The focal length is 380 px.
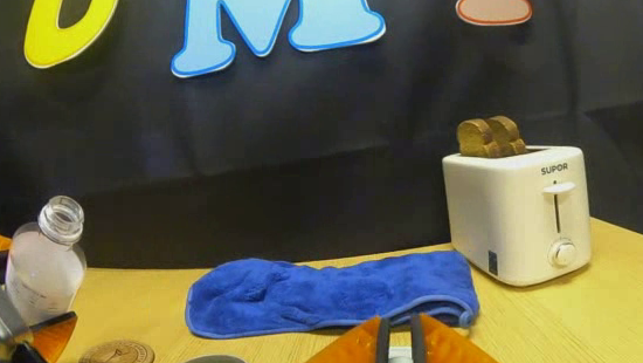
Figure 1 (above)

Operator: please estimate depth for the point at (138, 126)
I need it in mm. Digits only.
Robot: 618
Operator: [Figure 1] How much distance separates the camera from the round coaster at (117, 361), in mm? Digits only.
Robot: 300
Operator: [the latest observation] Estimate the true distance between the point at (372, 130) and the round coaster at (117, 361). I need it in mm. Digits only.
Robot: 508
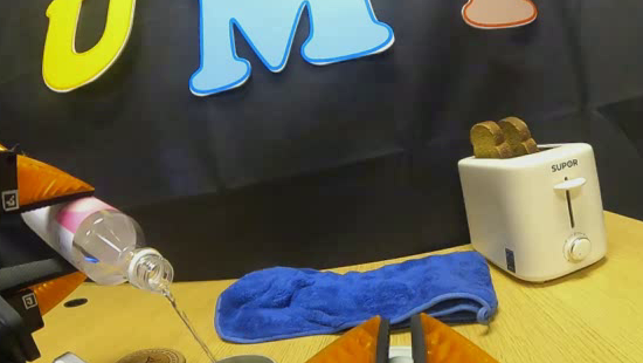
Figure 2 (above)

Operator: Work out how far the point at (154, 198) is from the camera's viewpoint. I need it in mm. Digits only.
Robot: 673
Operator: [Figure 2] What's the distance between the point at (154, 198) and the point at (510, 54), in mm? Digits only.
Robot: 725
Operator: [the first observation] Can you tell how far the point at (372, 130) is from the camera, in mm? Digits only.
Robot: 582
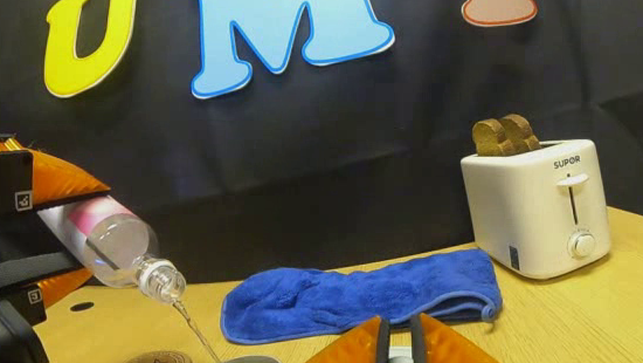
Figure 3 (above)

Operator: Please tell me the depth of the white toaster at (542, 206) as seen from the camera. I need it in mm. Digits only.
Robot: 337
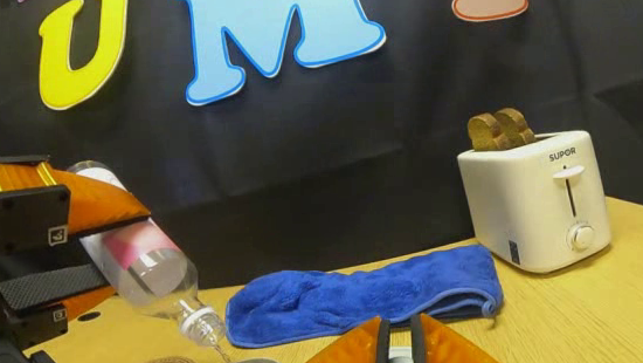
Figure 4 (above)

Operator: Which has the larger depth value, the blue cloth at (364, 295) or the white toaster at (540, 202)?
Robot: blue cloth
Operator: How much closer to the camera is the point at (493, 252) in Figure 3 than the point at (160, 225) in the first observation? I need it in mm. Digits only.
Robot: 190
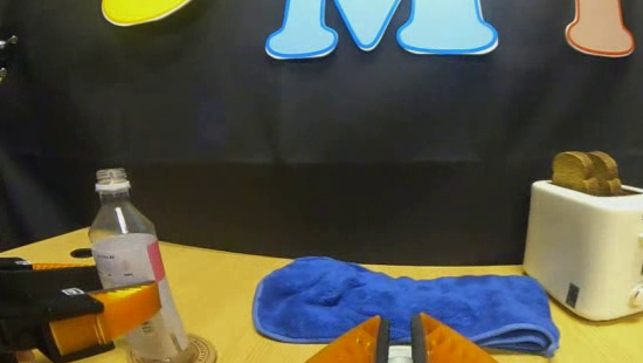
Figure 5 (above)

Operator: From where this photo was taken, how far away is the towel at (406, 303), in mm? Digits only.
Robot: 392
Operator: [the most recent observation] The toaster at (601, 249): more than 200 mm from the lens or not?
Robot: yes
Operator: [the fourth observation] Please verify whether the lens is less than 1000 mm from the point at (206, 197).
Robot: yes
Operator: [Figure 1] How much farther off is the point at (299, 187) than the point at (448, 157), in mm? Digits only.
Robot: 82
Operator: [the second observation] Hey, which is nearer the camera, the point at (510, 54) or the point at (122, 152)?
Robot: point at (510, 54)
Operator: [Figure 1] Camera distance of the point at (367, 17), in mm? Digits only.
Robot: 554
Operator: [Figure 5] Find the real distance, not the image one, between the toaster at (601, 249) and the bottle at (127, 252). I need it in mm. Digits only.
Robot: 437
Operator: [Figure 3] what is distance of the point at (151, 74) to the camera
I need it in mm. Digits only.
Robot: 657
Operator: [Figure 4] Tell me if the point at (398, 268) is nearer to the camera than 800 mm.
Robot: yes
